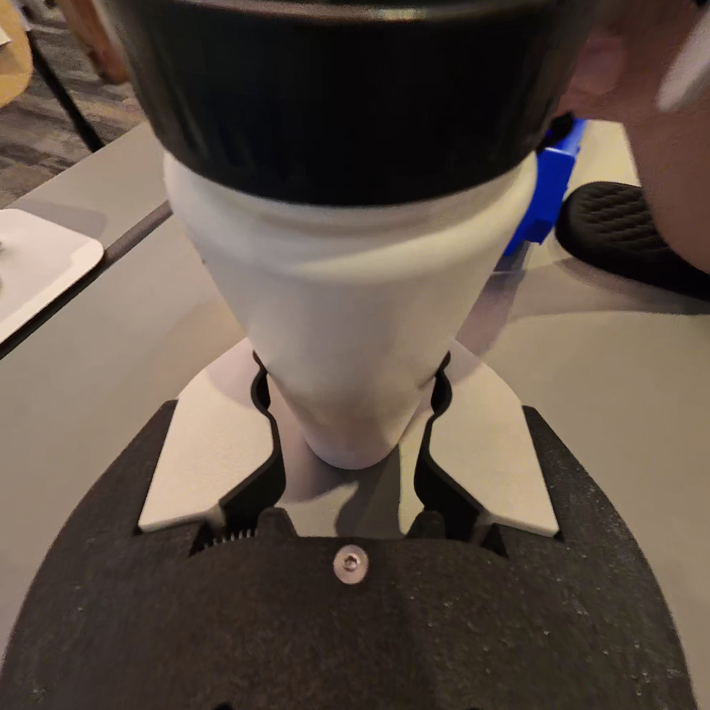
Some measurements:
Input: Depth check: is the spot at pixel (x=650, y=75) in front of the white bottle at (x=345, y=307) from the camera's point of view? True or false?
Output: False.
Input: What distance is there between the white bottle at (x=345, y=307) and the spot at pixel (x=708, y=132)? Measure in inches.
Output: 10.1 in.
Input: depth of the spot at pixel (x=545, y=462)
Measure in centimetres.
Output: 7.2 cm.
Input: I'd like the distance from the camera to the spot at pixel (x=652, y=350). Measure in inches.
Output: 9.7 in.
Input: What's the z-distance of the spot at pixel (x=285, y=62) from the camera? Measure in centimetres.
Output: 2.8 cm.
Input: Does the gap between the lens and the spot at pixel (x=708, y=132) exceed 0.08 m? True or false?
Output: True.
